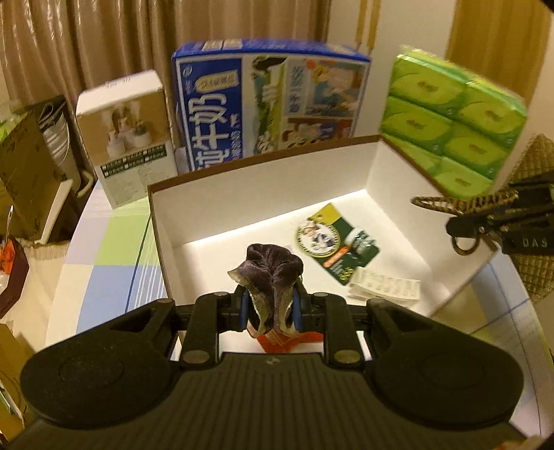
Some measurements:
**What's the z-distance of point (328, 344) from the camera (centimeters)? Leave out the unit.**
6.7

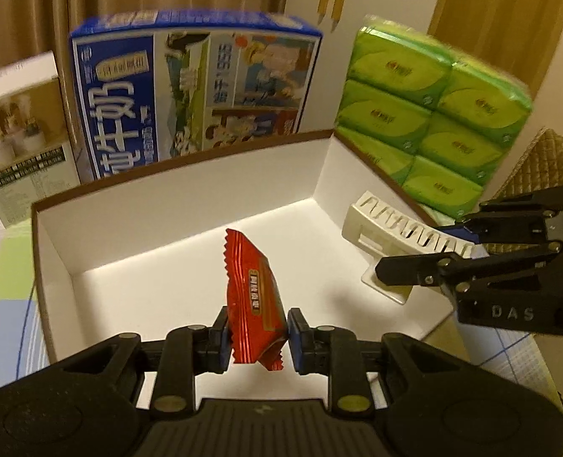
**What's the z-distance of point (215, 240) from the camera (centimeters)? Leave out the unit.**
36.2

